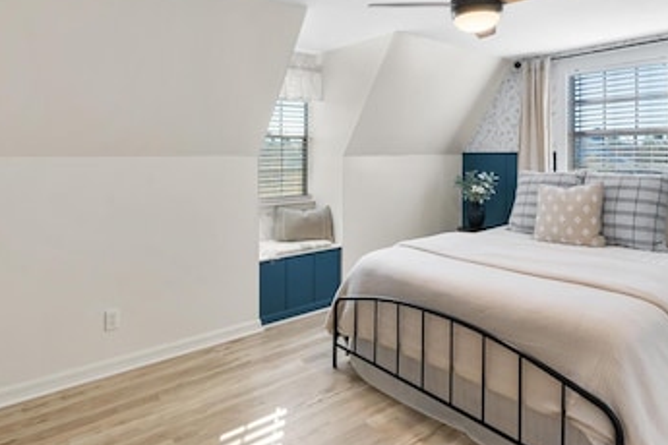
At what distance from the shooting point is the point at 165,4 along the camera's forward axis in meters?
2.57

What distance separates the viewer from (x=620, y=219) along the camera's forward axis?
3096 mm

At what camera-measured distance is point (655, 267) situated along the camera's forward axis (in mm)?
2448

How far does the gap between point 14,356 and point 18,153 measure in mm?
1118

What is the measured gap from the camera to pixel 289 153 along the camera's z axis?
14.8 ft

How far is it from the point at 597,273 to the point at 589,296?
36cm

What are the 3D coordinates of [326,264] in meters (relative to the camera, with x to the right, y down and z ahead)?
(-0.05, 0.33, 4.26)

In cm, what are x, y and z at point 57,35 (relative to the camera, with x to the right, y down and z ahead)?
(-138, -95, 243)

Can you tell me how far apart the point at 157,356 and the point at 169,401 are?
1.90 ft

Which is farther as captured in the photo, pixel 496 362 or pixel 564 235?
pixel 564 235

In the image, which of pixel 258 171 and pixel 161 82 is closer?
pixel 161 82

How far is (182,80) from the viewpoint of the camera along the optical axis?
2.95 metres

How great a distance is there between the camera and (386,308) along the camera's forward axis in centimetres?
271

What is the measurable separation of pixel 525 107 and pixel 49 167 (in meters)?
3.80

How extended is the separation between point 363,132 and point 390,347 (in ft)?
6.88

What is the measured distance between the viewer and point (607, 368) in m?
1.76

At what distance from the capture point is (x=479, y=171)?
16.5 ft

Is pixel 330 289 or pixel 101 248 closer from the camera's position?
pixel 101 248

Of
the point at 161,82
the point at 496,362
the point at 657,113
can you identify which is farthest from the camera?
the point at 657,113

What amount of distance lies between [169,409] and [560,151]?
144 inches

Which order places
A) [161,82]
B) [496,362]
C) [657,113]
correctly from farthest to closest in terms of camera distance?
1. [657,113]
2. [161,82]
3. [496,362]

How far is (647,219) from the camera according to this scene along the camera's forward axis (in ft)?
9.84

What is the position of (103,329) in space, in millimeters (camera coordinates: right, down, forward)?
(-1393, 631, 3157)
